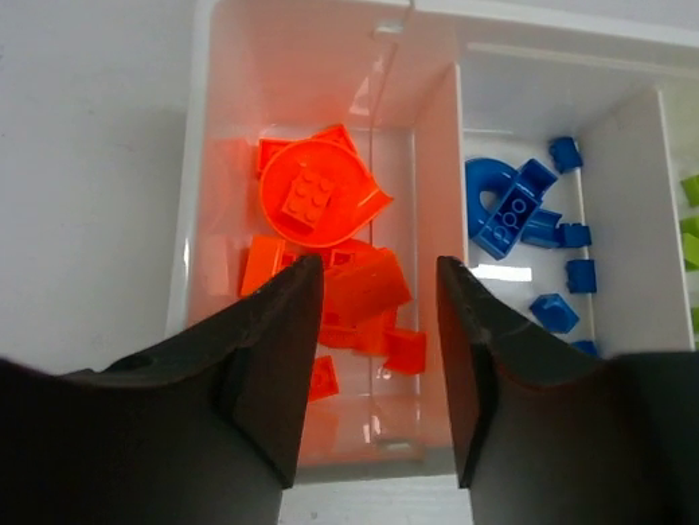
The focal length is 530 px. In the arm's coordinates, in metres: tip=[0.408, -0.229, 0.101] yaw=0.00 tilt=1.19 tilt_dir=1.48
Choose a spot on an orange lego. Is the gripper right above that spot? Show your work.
Orange lego: pixel (324, 380)
Going straight down, the gripper lands at: (362, 289)
Error right in the image ≈ -0.009 m
Error up in the image ≈ -0.033 m
Image right, in the arm's axes = (cos(yaw), sin(yaw)) = (cos(0.00), sin(0.00)) = (1.000, 0.000)
Image up, in the arm's axes = (-sin(yaw), cos(yaw)) = (0.000, 1.000)
Move = error right × image right + error up × image up = -0.009 × (1.000, 0.000) + (-0.033) × (0.000, 1.000) = (-0.009, -0.033) m
New position = tip + move = (0.408, -0.229) + (-0.009, -0.033) = (0.399, -0.262) m
Length of the move = √((-0.009)² + (-0.033)²) = 0.034 m
Lined up (within 0.02 m)? 0.034 ≥ 0.02, so no
